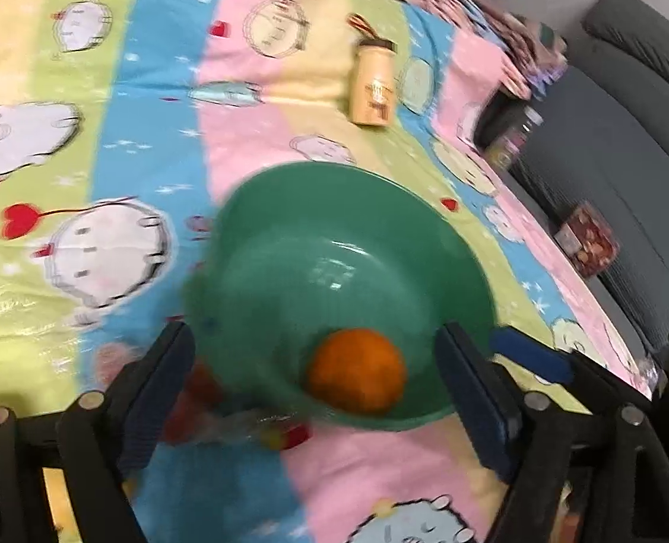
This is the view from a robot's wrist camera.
Query: How much more distant than the orange @ <357, 371> is the striped cloth @ <21, 92>?
Result: 7.9 cm
Query: Looking at this photo, would you say the green bowl @ <348, 222> is nearer to the camera than the surface at <202, 403>? Yes or no?
Result: no
Query: Is distance camera to the surface at <383, 307> smaller than 60 cm? Yes or no?
Result: yes
Query: camera to the surface at <291, 272> longer than camera to the surface at <163, 81>? Yes or no?
Result: no
Query: I want to know how far the surface at <446, 0> is from the camera.
Result: 58.8 cm
Query: What distance separates the surface at <383, 29> from the camera?
Result: 51.2 cm
Query: What's the z-distance of the surface at <614, 114> from the camera?
Result: 62.3 cm
